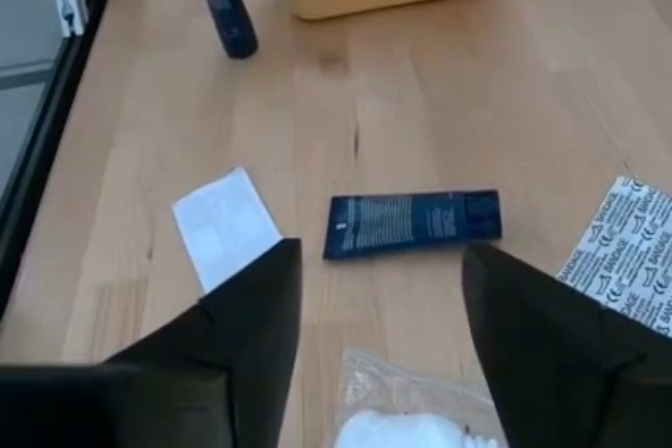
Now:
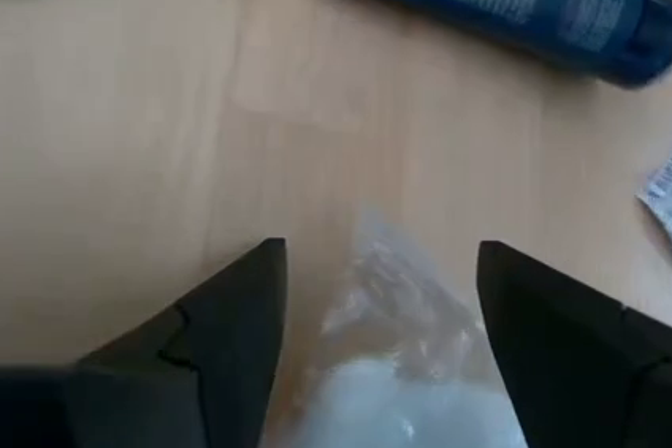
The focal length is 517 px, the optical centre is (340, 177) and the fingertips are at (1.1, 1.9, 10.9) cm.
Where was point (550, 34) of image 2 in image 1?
[426, 238]
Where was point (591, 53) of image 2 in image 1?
[454, 236]
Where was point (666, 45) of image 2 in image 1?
[491, 212]
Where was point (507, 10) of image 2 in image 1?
[402, 239]
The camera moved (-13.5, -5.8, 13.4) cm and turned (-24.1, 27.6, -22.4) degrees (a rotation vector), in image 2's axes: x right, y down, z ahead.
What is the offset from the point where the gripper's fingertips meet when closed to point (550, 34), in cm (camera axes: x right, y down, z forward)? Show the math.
Same point in image 1: (426, 238)
Lens distortion: small
Without the rotation = (426, 238) rotated by (24.1, -27.6, 22.4) degrees = (185, -7)
Parallax in x = 185 − 550 = -365 px
Pixels from centre = 185 − 340 = -155 px
Depth = (focal length × move right − pixels from centre × move ahead) ÷ parallax = (517 × (-13.5) − (-155) × 13.4) ÷ (-365) = (-6979.5 − (-2077)) ÷ (-365) = -4902.5 ÷ (-365) = 13.4 cm
Right of the camera = (x − centre x) × depth ÷ focal length = (550 − 340) × 13.4 ÷ 517 = 5.4 cm
Down from the camera = (y − centre y) × depth ÷ focal length = (34 − 177) × 13.4 ÷ 517 = -3.7 cm
Offset = (right, down, depth) − fingertips = (5.4, -3.7, 13.4) − (1.1, 1.9, 10.9) = (4.3, -5.6, 2.5) cm
Between the fingers? no
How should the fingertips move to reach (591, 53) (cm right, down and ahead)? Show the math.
Same point in image 1: (454, 236)
Lens distortion: small
Without the rotation = (454, 236) rotated by (24.1, -27.6, 22.4) degrees = (215, 4)
Parallax in x = 215 − 591 = -376 px
Pixels from centre = 215 − 340 = -125 px
Depth = (focal length × move right − pixels from centre × move ahead) ÷ parallax = (517 × (-13.5) − (-125) × 13.4) ÷ (-376) = (-6979.5 − (-1675)) ÷ (-376) = -5304.5 ÷ (-376) = 14.1 cm
Right of the camera = (x − centre x) × depth ÷ focal length = (591 − 340) × 14.1 ÷ 517 = 6.8 cm
Down from the camera = (y − centre y) × depth ÷ focal length = (53 − 177) × 14.1 ÷ 517 = -3.4 cm
Offset = (right, down, depth) − fingertips = (6.8, -3.4, 14.1) − (1.1, 1.9, 10.9) = (5.7, -5.3, 3.2) cm
Between the fingers? no
